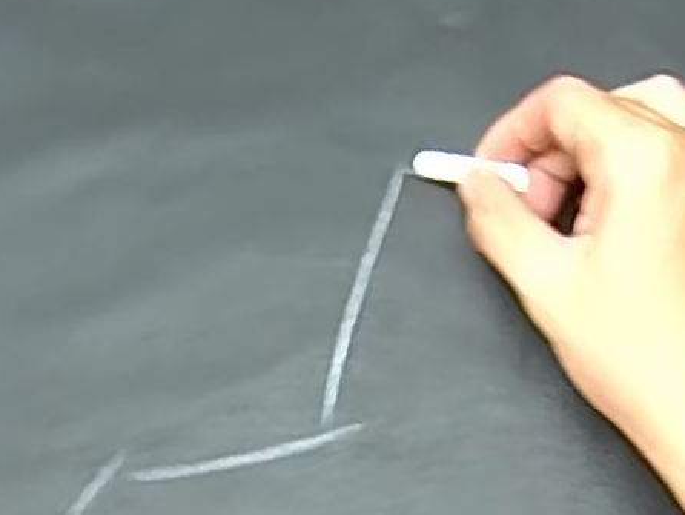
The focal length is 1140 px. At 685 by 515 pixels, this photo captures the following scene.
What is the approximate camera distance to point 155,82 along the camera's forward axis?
1.415 feet

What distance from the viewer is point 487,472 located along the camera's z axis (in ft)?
1.193

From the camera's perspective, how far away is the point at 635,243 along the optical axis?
316 mm

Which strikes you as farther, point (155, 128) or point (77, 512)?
point (155, 128)

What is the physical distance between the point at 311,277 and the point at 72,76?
12.2 cm

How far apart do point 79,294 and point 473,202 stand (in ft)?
0.464

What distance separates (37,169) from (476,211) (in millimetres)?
165

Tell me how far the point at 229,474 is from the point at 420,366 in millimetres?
71

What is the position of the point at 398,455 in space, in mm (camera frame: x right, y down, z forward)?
(18, 64, 370)

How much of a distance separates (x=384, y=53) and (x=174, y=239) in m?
0.103

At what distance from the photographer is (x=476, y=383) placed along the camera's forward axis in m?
0.376

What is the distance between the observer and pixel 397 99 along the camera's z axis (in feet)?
1.370

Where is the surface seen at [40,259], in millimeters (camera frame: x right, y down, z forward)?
(-104, 1, 411)

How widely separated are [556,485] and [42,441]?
0.168 meters

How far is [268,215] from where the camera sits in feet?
1.334

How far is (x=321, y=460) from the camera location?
0.373m

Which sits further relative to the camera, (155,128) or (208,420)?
(155,128)

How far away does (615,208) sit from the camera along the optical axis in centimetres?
32.0

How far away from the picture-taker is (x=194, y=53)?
0.435 m

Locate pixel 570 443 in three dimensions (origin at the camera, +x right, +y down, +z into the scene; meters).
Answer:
(0.074, 0.060, 0.364)
